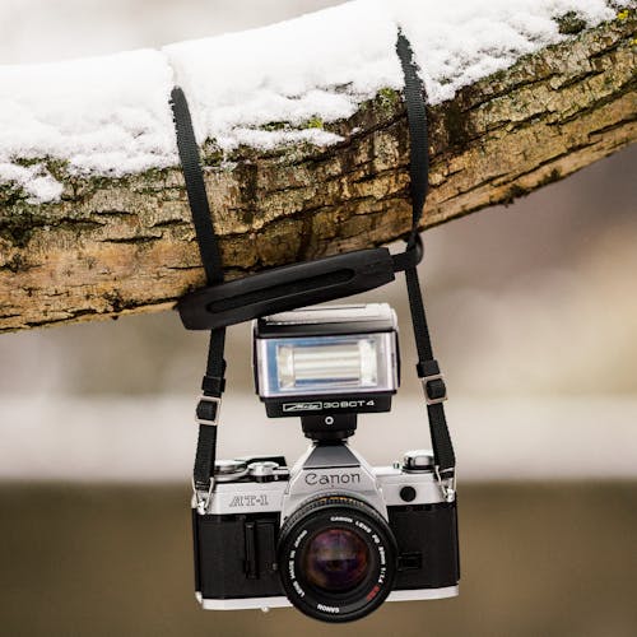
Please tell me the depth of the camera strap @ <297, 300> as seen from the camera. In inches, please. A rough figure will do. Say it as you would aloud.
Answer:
Thirty inches
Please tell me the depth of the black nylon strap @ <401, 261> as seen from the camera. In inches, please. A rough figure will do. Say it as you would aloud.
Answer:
Thirty-one inches
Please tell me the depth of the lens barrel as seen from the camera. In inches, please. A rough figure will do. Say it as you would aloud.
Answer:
Thirty-three inches
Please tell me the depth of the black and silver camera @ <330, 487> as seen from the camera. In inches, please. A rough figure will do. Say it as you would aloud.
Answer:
Thirty-three inches
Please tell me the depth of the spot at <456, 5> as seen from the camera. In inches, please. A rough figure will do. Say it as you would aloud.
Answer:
Twenty-nine inches
